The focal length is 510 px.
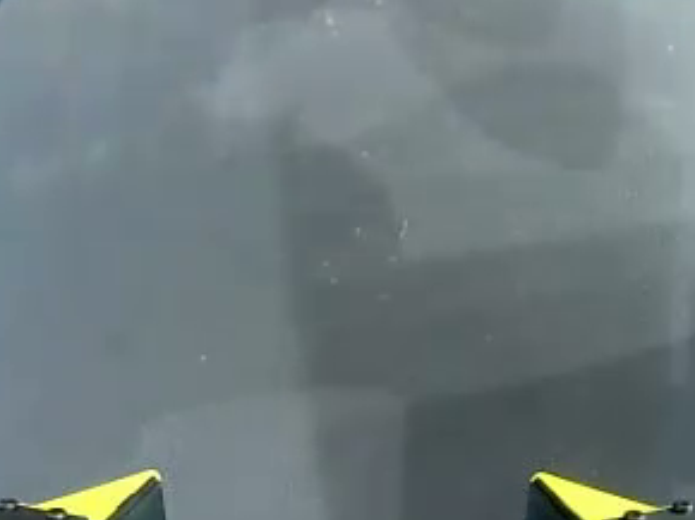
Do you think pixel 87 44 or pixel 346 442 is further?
pixel 87 44

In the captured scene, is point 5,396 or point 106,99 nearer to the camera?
point 5,396

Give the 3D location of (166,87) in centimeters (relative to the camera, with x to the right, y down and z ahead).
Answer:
(-12.5, -12.2, 32.3)

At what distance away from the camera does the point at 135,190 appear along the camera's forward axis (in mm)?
295

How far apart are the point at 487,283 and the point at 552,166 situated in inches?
3.43

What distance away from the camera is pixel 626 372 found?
0.235 m

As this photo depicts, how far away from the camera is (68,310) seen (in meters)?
0.270

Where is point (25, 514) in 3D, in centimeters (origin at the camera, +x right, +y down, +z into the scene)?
(-5.8, 4.4, 6.8)

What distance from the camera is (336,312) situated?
258 millimetres

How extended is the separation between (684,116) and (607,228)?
127 mm

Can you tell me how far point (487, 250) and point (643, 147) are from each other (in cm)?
13.8

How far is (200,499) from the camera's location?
228 millimetres

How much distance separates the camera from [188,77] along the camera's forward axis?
0.324m

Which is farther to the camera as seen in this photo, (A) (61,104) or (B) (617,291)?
(A) (61,104)

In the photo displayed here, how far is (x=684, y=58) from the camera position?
0.310 m

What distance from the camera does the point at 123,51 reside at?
343 mm

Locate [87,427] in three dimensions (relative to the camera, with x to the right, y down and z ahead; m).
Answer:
(-0.146, 0.092, 0.244)

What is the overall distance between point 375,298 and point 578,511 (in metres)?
0.185

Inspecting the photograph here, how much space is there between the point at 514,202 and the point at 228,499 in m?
0.221

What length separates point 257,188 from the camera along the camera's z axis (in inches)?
11.32

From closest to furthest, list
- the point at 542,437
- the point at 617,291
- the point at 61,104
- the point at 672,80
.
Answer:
the point at 542,437 < the point at 617,291 < the point at 672,80 < the point at 61,104

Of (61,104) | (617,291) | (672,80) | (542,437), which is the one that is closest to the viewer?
(542,437)

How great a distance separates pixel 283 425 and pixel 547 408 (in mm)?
133
